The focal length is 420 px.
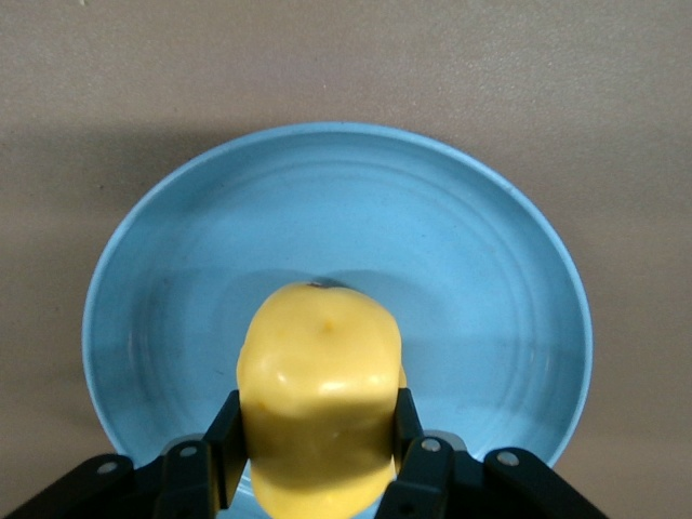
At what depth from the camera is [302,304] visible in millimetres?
145

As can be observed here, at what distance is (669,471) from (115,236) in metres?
0.276

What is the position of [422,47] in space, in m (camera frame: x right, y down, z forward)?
(0.026, -0.077, 0.149)

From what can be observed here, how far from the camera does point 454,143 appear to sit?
0.522 ft

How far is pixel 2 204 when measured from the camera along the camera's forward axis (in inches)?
6.75

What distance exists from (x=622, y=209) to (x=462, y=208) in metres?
0.068

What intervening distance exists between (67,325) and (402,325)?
0.151 metres

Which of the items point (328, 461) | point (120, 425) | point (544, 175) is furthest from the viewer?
point (120, 425)

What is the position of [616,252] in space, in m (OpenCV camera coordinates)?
(0.111, -0.004, 0.172)

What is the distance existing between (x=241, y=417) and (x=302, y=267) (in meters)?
0.061

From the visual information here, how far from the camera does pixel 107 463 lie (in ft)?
0.356

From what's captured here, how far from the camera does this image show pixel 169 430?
0.637 ft

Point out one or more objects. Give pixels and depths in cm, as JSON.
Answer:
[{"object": "blue plate", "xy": [433, 270], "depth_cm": 16.8}, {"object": "yellow potato", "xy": [319, 378], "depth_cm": 13.2}]

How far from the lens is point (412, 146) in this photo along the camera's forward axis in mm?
145

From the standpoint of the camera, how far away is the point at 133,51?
15.2cm

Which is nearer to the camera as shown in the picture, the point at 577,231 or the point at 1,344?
the point at 577,231

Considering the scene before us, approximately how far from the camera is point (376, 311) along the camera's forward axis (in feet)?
0.496

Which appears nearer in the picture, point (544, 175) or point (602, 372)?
point (544, 175)
